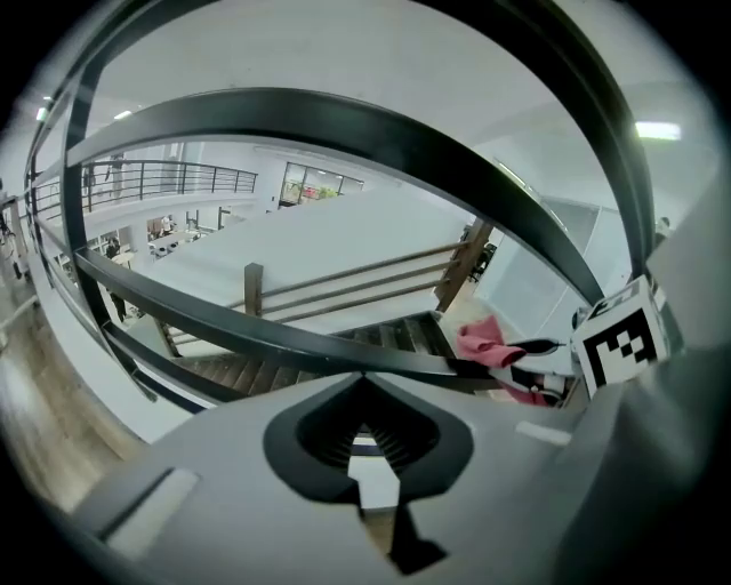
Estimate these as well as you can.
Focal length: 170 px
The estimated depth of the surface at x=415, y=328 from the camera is 1.51 m.
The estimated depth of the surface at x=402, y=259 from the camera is 1.42 m.
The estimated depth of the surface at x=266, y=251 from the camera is 1.42 m.
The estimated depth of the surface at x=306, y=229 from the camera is 1.35 m.
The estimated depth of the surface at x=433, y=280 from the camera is 1.54 m.
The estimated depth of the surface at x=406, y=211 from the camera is 1.29 m.
